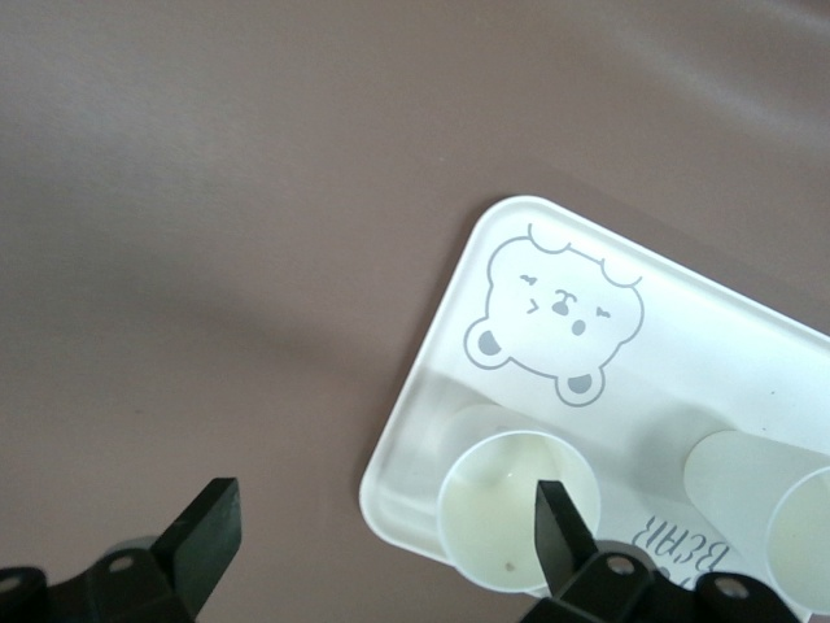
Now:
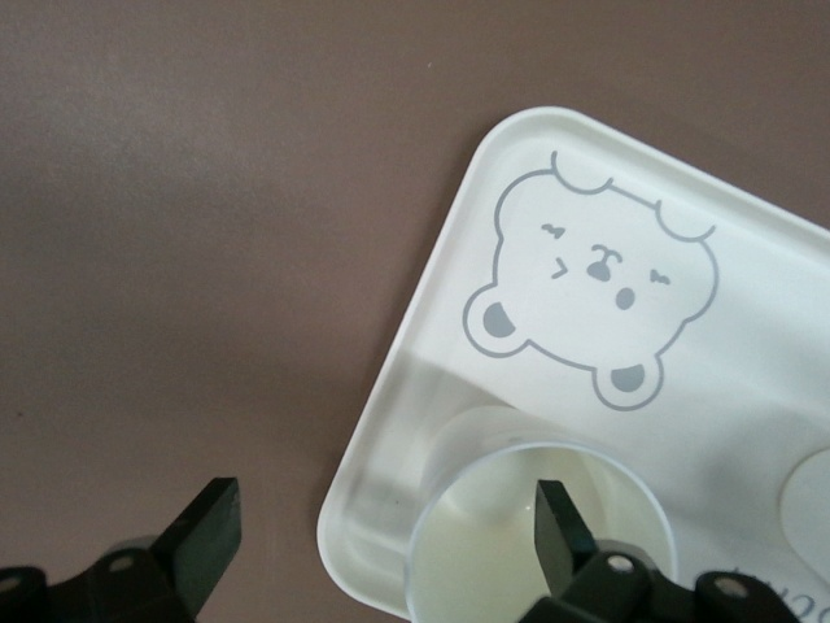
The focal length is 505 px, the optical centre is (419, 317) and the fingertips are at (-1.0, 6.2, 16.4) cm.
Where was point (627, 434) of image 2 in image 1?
[578, 423]
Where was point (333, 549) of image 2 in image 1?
[372, 506]
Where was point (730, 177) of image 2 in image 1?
[652, 244]
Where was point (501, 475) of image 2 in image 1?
[490, 452]
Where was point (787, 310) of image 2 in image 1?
[691, 335]
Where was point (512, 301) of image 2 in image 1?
[499, 330]
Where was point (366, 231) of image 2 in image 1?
[395, 279]
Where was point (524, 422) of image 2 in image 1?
[507, 416]
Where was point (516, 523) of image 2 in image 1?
[502, 486]
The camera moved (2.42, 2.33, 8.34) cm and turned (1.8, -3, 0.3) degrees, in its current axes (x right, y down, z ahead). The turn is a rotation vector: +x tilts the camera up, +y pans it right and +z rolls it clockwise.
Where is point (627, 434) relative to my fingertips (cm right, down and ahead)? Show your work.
In image 1: (578, 423)
Lens distortion: small, but the point shifts too little to triangulate reliably
Depth: about 22.1 cm
Right of the camera = (x - centre x) * depth / focal length = (627 - 419) * 22.1 / 505 = 9.1 cm
Down from the camera = (y - centre y) * depth / focal length = (434 - 317) * 22.1 / 505 = 5.1 cm
Offset = (right, down, depth) - fingertips = (9.1, 5.1, 22.1) - (-1.0, 6.2, 16.4) = (10.1, -1.1, 5.7) cm
Is that point where the fingertips would close? no
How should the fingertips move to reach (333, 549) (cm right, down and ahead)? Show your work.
In image 1: (372, 506)
Lens distortion: small
Without the rotation = (372, 506) rotated by (-1.8, 3, -0.3) degrees = (399, 524)
Parallax in x = 399 - 333 = 66 px
Pixels from centre = 399 - 419 = -20 px
Depth = (focal length * move right - pixels from centre * move ahead) / parallax = (505 * 2.42 - (-20) * 8.34) / 66 = (1222.1 - (-166.8)) / 66 = 1388.9 / 66 = 21.0 cm
Right of the camera = (x - centre x) * depth / focal length = (333 - 419) * 21.0 / 505 = -3.6 cm
Down from the camera = (y - centre y) * depth / focal length = (549 - 317) * 21.0 / 505 = 9.6 cm
Offset = (right, down, depth) - fingertips = (-3.6, 9.6, 21.0) - (-1.0, 6.2, 16.4) = (-2.6, 3.4, 4.6) cm
Is that point where the fingertips would close? no
